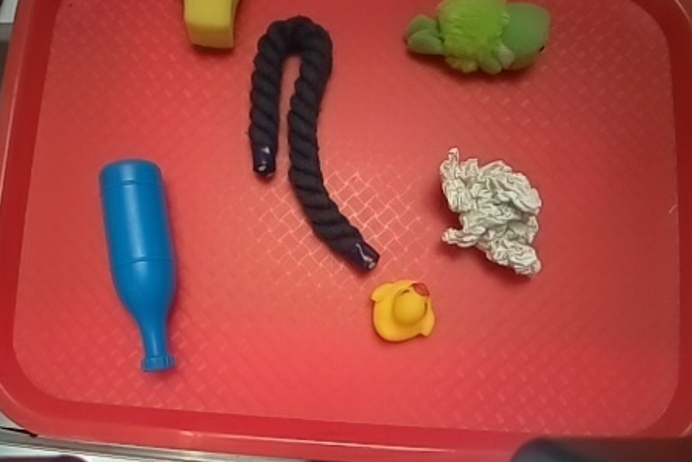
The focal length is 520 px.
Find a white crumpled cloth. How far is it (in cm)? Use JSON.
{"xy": [495, 212], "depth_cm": 26.0}
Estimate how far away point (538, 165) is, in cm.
30.0
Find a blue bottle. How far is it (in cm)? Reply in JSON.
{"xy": [140, 259], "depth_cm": 26.9}
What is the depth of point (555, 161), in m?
0.300
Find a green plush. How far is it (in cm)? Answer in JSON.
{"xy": [479, 31], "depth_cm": 27.8}
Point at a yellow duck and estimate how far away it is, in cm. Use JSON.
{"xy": [405, 313], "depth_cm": 27.7}
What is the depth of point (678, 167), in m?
0.297
